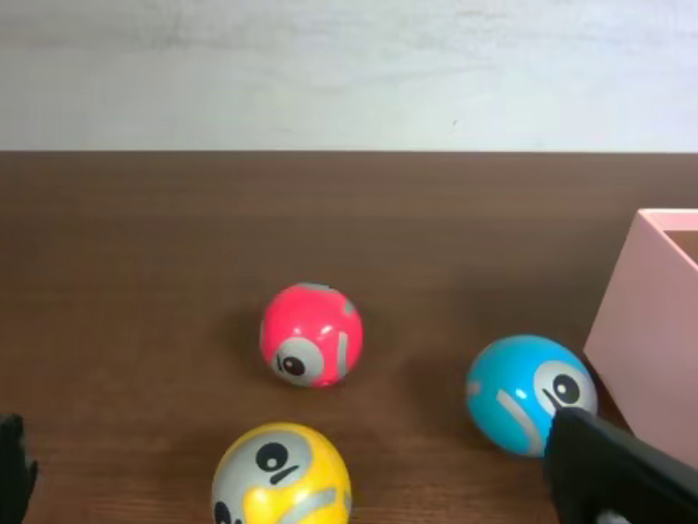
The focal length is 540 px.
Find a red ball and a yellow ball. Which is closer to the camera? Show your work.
Red ball: at (313, 324), depth ≈ 29.1 cm
Yellow ball: at (283, 483), depth ≈ 20.3 cm
Compare the depths: 20.3 < 29.1
Answer: yellow ball
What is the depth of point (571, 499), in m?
0.088
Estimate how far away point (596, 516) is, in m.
0.082
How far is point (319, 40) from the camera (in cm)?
55.6
